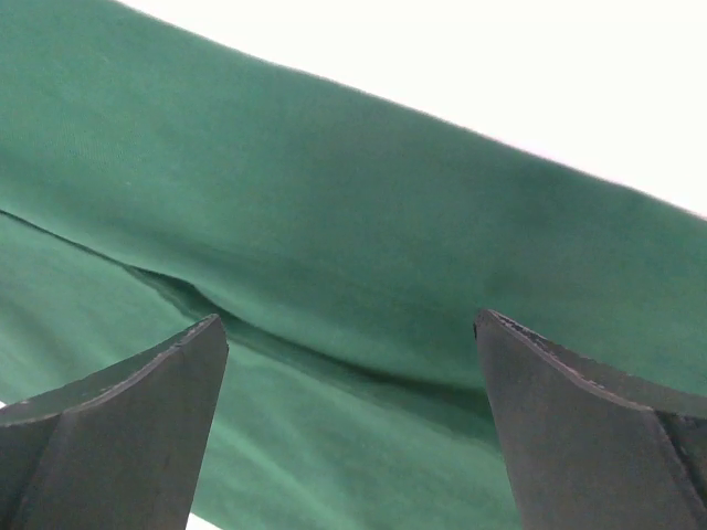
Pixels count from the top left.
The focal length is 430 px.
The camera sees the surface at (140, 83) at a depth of 19.6 centimetres.
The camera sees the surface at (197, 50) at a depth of 18.5 centimetres.
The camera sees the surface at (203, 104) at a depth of 18.9 centimetres.
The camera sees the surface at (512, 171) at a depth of 16.2 centimetres.
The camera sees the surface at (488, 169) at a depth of 16.4 centimetres.
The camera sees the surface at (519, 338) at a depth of 11.3 centimetres.
